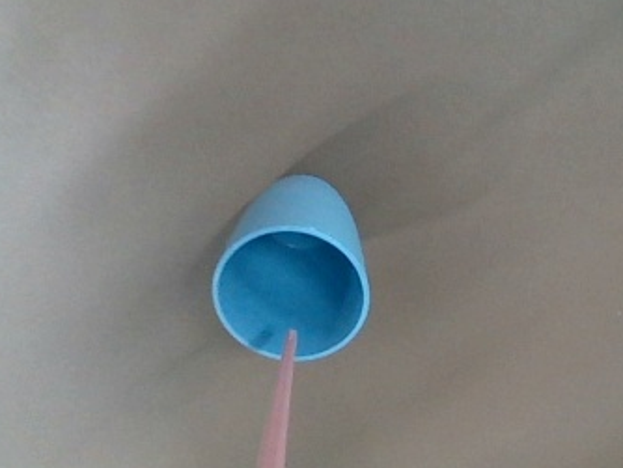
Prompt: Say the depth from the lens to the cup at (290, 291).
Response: 397 mm

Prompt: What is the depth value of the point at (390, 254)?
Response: 448 mm

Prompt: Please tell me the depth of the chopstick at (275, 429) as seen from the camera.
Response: 198 mm

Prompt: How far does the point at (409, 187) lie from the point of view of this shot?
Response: 430 mm

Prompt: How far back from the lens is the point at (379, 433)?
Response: 504 mm

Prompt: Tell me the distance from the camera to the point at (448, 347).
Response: 475 mm

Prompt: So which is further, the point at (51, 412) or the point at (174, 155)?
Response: the point at (51, 412)

